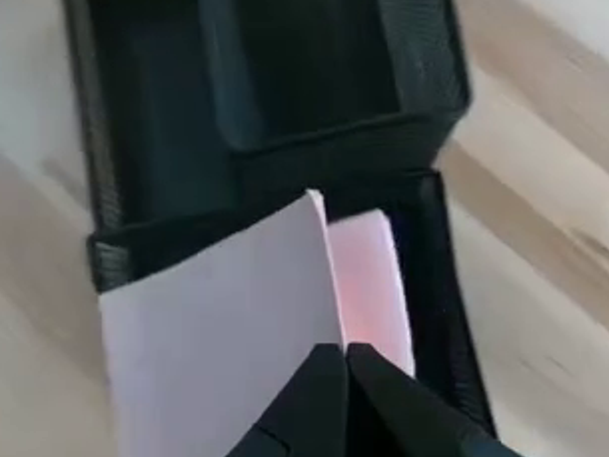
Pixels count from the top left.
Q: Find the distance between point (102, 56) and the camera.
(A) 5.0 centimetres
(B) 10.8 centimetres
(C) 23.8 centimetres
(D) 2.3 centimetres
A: (C) 23.8 centimetres
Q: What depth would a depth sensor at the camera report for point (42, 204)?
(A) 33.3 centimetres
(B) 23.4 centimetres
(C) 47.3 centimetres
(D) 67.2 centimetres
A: (B) 23.4 centimetres
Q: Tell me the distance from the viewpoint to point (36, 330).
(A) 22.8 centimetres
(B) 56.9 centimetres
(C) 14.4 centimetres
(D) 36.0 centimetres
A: (A) 22.8 centimetres
